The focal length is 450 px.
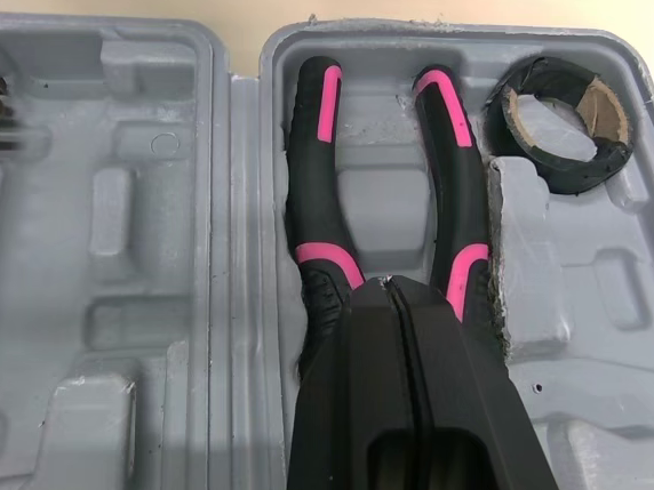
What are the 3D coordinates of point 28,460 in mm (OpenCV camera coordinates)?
(-64, 46, 97)

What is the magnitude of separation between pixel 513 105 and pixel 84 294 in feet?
0.428

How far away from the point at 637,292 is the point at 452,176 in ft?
0.199

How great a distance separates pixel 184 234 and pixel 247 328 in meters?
0.032

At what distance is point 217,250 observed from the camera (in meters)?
0.109

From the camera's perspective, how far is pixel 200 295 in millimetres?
103

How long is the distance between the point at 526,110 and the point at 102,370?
140 millimetres

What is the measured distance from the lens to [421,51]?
13.6 cm

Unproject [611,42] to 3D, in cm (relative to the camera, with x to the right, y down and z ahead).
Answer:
(8.9, -6.3, 13.7)

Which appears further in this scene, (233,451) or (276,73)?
(276,73)

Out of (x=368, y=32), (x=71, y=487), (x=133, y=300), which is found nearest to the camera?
(x=71, y=487)

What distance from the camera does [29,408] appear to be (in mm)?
102

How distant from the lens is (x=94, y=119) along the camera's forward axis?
0.133 meters

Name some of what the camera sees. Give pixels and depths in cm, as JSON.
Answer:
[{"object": "tape roll", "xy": [551, 173], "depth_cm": 12.8}]

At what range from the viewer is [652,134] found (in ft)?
0.441

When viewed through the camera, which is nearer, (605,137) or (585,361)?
(585,361)

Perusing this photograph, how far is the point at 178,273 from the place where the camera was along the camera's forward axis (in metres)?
0.114

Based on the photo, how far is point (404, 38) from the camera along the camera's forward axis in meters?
0.133
